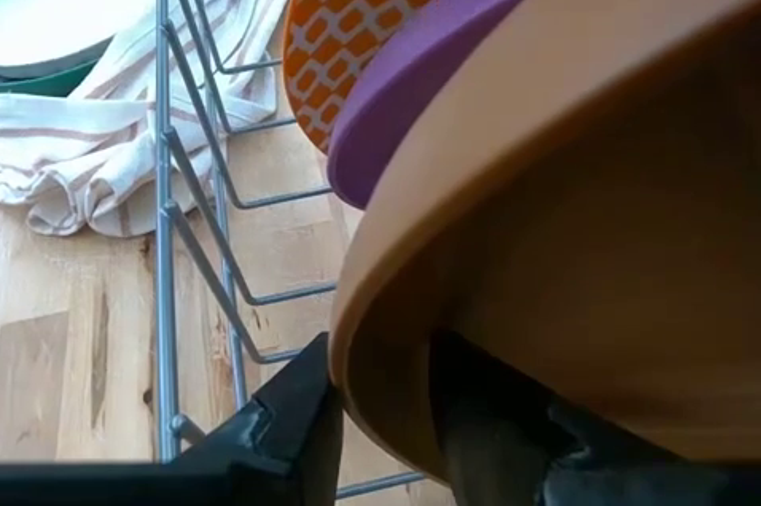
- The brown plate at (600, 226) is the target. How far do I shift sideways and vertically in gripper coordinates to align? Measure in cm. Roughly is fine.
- To line the gripper up with the brown plate at (600, 226) in its own frame, it should move 5 centimetres to the right and 3 centimetres up.
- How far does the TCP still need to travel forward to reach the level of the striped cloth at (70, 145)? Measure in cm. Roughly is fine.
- Approx. 28 centimetres.
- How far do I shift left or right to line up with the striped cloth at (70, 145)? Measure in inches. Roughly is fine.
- Best guess: 8 inches to the left.
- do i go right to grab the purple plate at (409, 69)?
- yes
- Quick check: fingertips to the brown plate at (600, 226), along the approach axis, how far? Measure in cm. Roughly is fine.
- Close to 1 centimetre.
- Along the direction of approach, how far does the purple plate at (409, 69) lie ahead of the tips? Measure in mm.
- About 54 millimetres.
